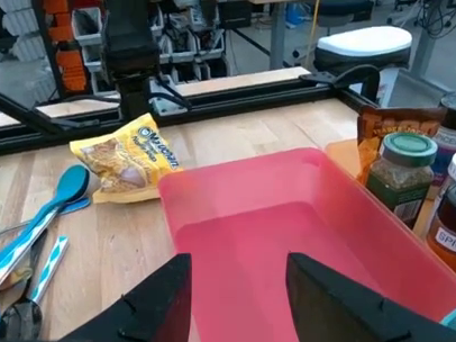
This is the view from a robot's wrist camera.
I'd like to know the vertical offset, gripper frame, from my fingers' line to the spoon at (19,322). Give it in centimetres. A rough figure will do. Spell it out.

Down: fifteen centimetres

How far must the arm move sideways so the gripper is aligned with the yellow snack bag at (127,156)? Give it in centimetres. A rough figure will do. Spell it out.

Left: ten centimetres

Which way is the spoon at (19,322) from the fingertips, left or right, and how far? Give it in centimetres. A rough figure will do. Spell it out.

Left: seventeen centimetres

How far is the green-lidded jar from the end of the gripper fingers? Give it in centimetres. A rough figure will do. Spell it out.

Twenty-seven centimetres

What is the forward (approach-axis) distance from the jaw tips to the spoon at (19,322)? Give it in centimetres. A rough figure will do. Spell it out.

Seventeen centimetres

